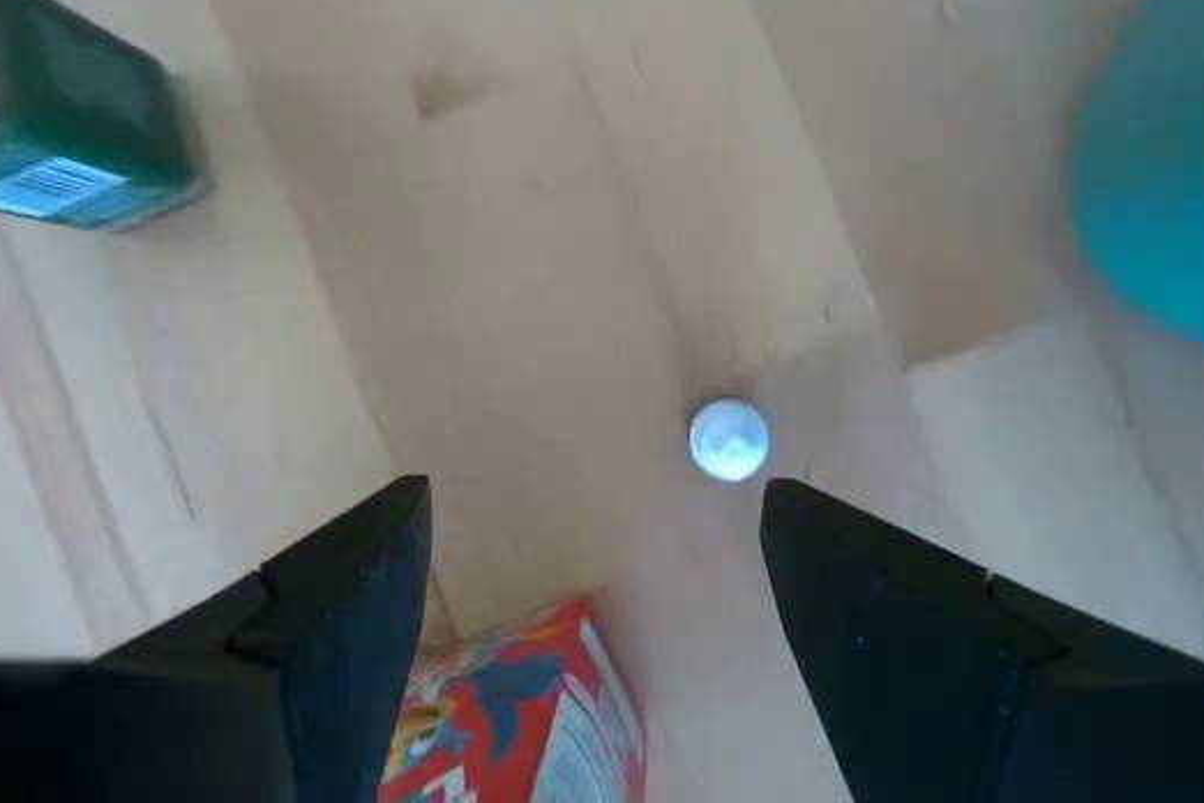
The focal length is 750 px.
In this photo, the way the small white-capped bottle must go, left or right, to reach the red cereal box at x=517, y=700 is left.
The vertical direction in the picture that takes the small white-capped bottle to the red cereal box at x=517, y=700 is down.
